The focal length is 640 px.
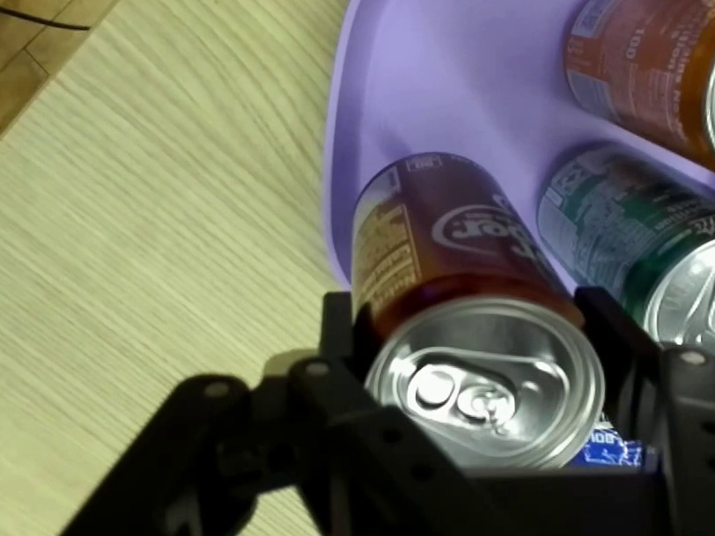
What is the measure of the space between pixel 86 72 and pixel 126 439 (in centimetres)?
18.7

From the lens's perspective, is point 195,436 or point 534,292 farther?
point 534,292

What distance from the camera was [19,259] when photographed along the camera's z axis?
29.2 cm

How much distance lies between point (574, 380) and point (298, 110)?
17.3cm

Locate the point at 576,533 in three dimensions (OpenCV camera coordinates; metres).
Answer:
(0.028, 0.034, 0.083)

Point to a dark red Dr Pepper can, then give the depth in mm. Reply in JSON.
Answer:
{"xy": [456, 238], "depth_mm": 158}

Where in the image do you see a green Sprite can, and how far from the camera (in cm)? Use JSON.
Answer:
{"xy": [613, 212], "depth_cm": 22.1}

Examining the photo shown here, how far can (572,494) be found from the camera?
9.1cm

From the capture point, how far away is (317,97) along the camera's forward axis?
26.8cm

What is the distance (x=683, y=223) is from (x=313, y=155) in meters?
0.148

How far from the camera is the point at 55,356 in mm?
314

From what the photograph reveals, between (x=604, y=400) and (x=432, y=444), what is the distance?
0.071m

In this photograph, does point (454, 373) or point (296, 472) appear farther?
point (454, 373)

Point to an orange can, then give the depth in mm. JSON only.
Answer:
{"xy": [644, 61], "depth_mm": 193}

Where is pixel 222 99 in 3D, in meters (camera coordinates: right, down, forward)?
(-0.056, -0.070, 0.266)

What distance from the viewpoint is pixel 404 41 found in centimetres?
25.8

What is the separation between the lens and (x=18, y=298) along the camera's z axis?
0.984ft

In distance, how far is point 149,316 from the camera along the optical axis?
307mm

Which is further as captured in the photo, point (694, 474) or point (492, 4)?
point (492, 4)

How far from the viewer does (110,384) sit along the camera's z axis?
32.2 cm
